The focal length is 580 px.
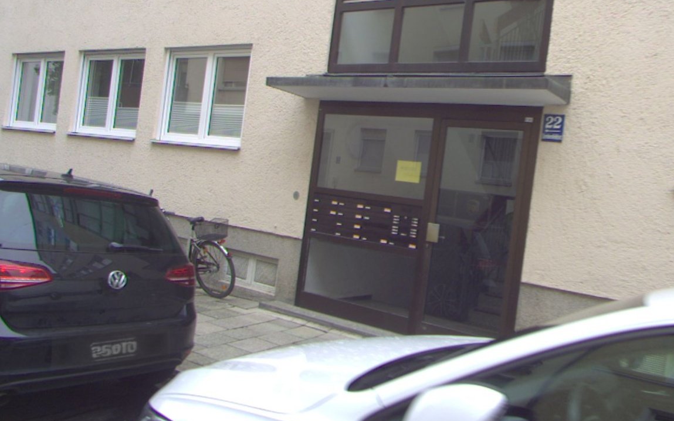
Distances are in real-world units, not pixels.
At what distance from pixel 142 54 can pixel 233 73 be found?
4.43 feet

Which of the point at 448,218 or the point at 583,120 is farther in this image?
the point at 448,218

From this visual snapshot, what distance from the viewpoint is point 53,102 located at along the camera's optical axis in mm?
11793

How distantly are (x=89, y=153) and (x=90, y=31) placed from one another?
1928 millimetres

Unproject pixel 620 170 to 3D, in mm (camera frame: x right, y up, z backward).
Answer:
(2450, 339, -4723)

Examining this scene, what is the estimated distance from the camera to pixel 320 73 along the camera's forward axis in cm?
696

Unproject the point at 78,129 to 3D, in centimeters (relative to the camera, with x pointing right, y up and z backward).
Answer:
(-422, 130, -1039)

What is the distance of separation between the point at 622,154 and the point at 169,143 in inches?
242

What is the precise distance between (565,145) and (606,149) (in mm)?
376

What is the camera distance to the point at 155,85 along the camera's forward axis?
896cm

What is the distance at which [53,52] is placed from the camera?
1082 centimetres

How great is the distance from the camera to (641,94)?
4656 millimetres

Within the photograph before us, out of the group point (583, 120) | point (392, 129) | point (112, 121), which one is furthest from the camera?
point (112, 121)

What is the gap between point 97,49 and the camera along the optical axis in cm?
999

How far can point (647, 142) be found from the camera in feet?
15.1

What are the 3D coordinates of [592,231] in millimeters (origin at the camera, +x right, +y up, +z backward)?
(2258, -184, -4857)

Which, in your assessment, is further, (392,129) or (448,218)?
(448,218)

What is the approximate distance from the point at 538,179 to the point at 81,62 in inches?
322

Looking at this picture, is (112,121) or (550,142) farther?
(112,121)

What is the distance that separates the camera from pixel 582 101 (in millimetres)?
4965

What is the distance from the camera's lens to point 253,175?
7.60m

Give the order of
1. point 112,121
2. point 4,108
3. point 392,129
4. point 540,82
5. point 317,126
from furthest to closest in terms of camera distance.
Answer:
point 4,108 → point 112,121 → point 392,129 → point 317,126 → point 540,82

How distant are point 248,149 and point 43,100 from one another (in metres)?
5.46
